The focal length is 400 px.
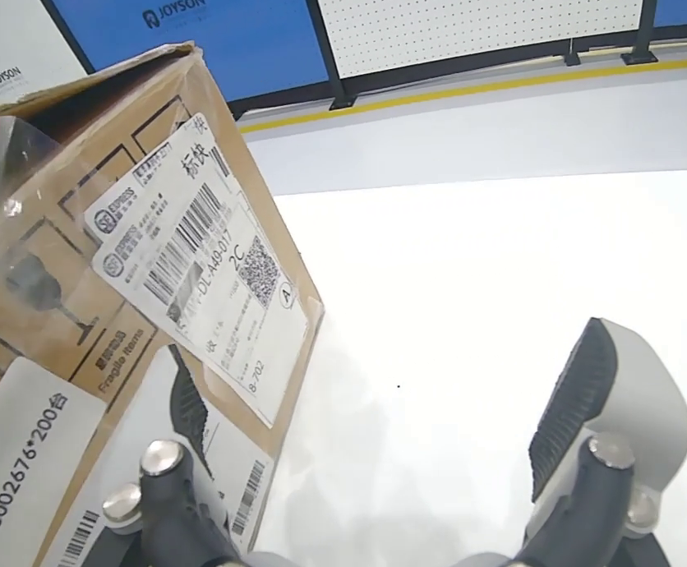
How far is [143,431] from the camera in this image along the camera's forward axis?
0.095 m

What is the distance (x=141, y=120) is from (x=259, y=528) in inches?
7.23

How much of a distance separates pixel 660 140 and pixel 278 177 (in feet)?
4.929

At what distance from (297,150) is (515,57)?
1.175 meters

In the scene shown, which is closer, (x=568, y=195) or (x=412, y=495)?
(x=412, y=495)

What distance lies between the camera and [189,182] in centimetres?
16.2

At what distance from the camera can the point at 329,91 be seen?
229.4 cm

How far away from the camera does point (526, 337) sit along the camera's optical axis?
0.696 feet

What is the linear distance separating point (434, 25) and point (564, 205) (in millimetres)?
2032

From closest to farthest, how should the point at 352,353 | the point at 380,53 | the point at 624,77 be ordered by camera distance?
1. the point at 352,353
2. the point at 624,77
3. the point at 380,53

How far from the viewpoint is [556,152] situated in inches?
52.90

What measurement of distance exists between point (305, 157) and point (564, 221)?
1.765m

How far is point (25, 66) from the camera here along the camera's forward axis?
8.642 feet

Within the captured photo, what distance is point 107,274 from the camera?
0.430 feet

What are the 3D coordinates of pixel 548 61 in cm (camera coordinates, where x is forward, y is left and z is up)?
(185.0, -99.5, 108.8)

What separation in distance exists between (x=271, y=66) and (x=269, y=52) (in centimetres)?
7.3

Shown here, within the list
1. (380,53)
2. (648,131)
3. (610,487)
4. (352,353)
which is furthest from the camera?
(380,53)

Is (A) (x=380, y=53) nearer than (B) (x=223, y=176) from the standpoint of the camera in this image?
No

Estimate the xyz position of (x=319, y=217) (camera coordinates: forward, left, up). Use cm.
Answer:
(36.3, 2.2, 5.5)

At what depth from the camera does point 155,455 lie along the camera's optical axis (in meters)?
0.083

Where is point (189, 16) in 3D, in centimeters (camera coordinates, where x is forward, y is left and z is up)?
(221.3, 81.7, 140.4)

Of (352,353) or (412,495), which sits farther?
(352,353)

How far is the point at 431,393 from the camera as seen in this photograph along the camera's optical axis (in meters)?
0.211
